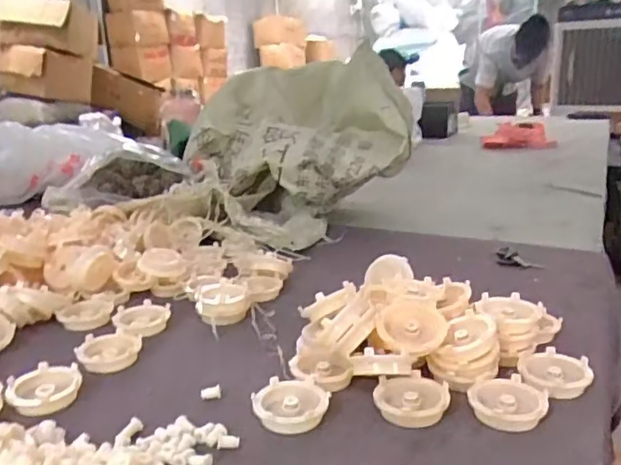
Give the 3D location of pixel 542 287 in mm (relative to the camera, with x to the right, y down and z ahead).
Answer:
(288, 68, 730)

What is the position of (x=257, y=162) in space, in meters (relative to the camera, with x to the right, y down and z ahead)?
(-0.081, -0.108, 0.906)

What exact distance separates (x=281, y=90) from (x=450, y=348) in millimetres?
667

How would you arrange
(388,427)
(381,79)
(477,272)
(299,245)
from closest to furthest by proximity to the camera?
(388,427)
(477,272)
(299,245)
(381,79)

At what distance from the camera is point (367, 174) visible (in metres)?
0.940

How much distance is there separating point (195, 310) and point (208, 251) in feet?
0.637

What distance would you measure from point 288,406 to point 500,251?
0.476 metres

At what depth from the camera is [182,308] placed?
2.190 ft

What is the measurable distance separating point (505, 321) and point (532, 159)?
1.183 meters

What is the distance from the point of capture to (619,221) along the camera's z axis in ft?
7.550

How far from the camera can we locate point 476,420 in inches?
17.94

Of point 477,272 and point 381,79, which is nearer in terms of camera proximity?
point 477,272

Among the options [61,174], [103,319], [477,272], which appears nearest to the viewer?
[103,319]

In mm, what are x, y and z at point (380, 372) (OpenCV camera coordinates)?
(58, 115, 483)

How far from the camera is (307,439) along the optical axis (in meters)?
0.443

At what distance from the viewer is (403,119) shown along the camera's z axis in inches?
38.68

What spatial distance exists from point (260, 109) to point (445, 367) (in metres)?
0.639

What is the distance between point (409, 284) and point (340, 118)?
538mm

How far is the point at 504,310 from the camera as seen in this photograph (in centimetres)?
55.9

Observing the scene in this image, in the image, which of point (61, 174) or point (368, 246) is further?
point (61, 174)

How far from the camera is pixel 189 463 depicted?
0.414 meters

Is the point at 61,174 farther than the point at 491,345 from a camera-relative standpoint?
Yes

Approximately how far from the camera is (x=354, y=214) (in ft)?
3.631
